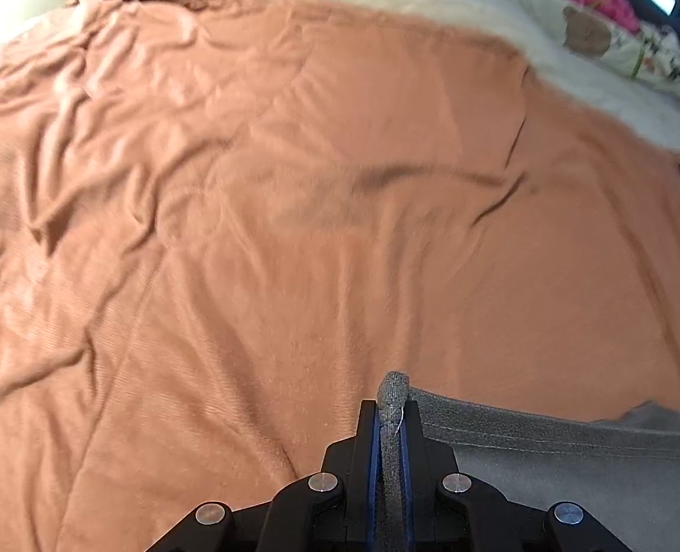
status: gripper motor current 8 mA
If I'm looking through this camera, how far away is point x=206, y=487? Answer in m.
0.153
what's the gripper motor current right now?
the gripper motor current is 8 mA.
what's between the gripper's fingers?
a pinched fold of grey fabric is between them.
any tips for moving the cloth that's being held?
keep a firm grip on the pinched edge and lift it slowly so it doesn't slip or drag the cover below.
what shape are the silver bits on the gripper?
they're round, like little flat discs.
